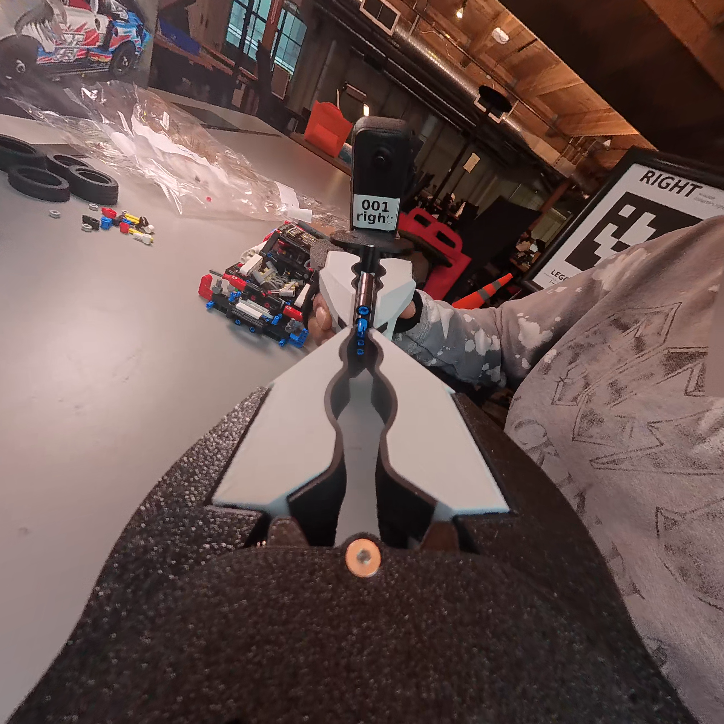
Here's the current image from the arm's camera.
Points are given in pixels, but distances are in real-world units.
direct distance the point at (x=154, y=420)–the point at (x=183, y=511)	17.1 centimetres.
the point at (x=151, y=476) z distance from camera	17.6 centimetres.
the point at (x=356, y=106) range from camera	403.0 centimetres.
the point at (x=154, y=420) z distance from camera	20.0 centimetres.
the point at (x=677, y=336) observed depth	23.7 centimetres.
nearest pick (the point at (x=504, y=216), the point at (x=306, y=386))	The point at (x=306, y=386).
the point at (x=183, y=511) depth value	6.2 centimetres.
